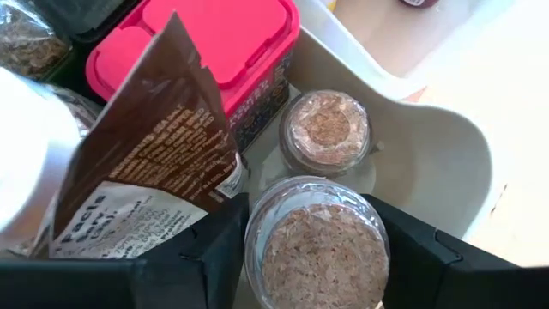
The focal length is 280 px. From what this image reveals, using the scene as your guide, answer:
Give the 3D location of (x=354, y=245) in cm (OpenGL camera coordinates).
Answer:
(1.8, -2.0, -6.4)

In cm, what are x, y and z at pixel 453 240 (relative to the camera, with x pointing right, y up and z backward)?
(4.4, -2.1, -6.8)

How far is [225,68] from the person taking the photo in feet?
0.27

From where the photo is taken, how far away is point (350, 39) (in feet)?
0.36

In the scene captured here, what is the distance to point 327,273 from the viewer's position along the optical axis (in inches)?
2.46

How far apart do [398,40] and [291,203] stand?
156 mm

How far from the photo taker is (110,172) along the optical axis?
0.06 m

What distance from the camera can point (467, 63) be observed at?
0.18 metres

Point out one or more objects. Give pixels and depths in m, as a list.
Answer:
- cork-lidded jar (319,247): 0.063 m

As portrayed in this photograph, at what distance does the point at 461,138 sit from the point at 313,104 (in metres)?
0.05

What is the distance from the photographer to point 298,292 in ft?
0.20

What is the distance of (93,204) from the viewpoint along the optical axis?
62 millimetres

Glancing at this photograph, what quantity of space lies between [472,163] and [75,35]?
135 millimetres

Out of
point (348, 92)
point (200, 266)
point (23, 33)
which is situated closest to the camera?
point (200, 266)

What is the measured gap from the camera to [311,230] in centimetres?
6.4

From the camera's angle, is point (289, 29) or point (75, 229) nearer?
point (75, 229)

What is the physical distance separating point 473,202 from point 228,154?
8.3 centimetres

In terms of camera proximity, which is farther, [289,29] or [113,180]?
[289,29]
